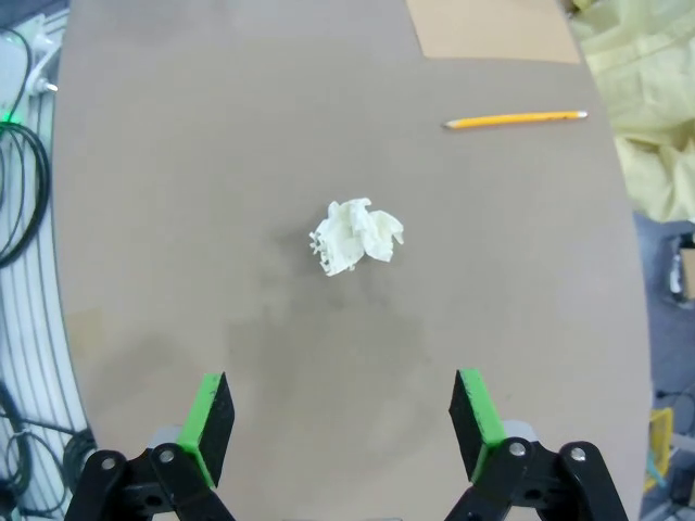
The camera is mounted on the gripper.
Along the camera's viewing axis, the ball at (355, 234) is 30.3 cm out.
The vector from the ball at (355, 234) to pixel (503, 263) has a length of 14.1 cm.
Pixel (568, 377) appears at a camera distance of 34.4 cm.
